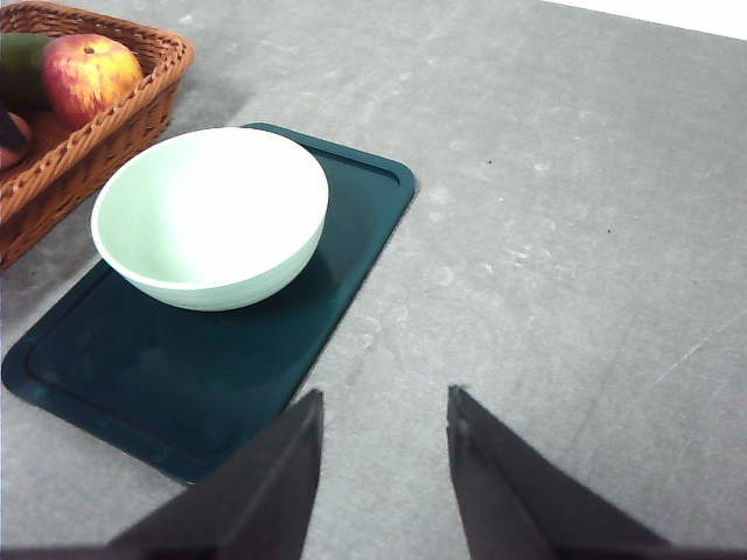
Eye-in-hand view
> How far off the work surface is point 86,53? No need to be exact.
roughly 77 millimetres
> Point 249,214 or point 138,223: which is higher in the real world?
point 138,223
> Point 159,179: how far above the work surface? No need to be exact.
roughly 49 millimetres
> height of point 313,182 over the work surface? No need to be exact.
roughly 60 millimetres
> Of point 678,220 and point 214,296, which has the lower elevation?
point 678,220
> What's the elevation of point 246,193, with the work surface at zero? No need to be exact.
roughly 29 millimetres
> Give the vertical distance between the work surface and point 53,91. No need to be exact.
roughly 58 millimetres
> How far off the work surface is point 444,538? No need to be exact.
roughly 0 millimetres
